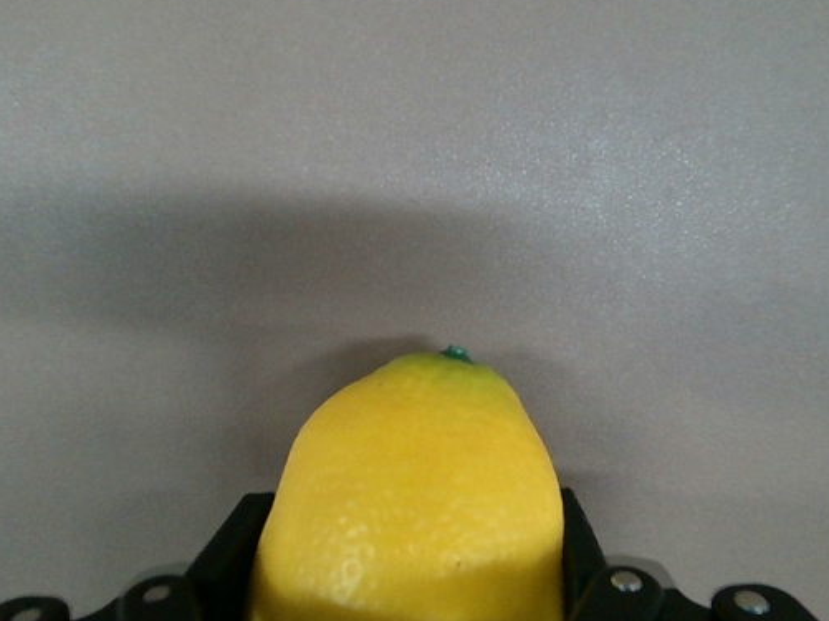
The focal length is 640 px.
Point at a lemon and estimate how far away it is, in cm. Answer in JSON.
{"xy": [407, 557], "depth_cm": 10.9}
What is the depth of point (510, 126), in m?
0.152
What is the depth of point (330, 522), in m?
0.114
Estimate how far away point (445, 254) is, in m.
0.154
